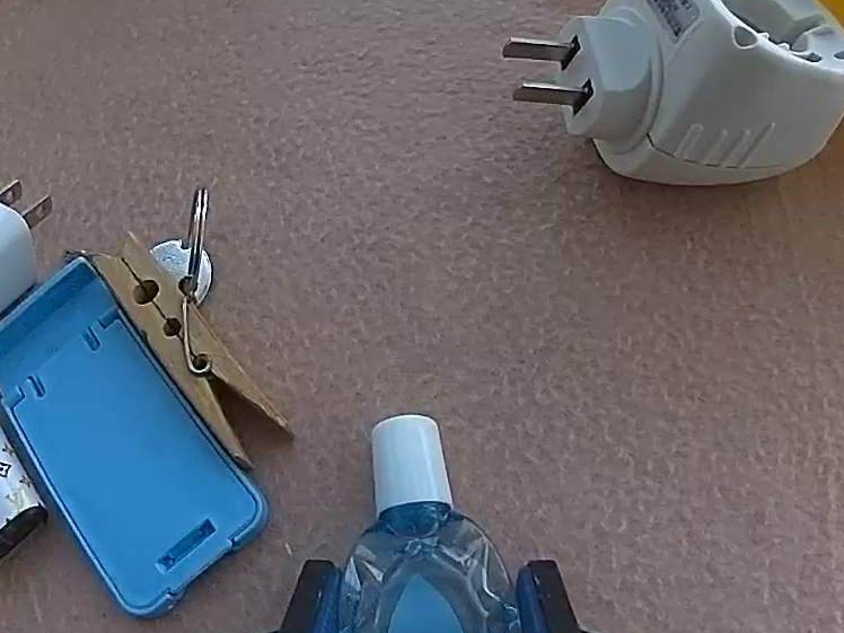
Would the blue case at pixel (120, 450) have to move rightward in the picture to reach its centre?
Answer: Yes.
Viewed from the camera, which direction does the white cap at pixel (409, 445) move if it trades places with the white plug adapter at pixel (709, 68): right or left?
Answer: Right.
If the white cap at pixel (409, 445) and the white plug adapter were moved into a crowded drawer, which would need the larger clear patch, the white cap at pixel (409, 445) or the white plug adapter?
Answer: The white plug adapter.
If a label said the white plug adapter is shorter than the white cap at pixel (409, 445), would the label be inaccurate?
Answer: Yes.
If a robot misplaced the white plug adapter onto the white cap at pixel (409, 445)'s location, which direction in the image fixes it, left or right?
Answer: Right.
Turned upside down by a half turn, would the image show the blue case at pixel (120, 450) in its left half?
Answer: No.
